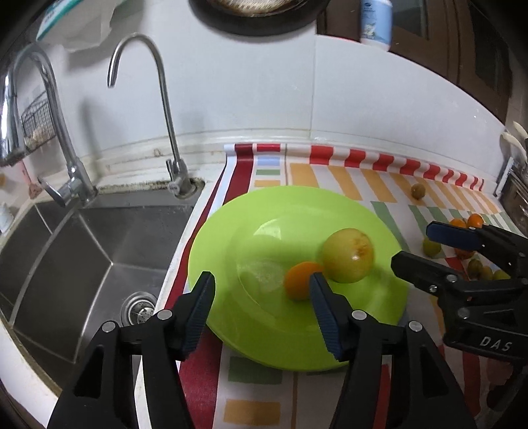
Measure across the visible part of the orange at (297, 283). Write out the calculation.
Physical size ≈ 3.6 cm
Opposite edges: (290, 299), (309, 261)
Size in pixels = √((309 - 290)² + (299 - 261)²) = 42 px
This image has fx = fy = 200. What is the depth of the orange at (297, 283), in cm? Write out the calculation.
Distance = focal length × physical size / size in pixels = 200 × 3.6 / 42 = 17.1 cm
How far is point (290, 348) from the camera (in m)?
0.127
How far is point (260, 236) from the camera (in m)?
0.224
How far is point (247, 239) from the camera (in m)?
0.220
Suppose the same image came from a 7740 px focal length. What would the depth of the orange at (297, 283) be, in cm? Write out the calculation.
Distance = focal length × physical size / size in pixels = 7740 × 3.6 / 42 = 663.4 cm
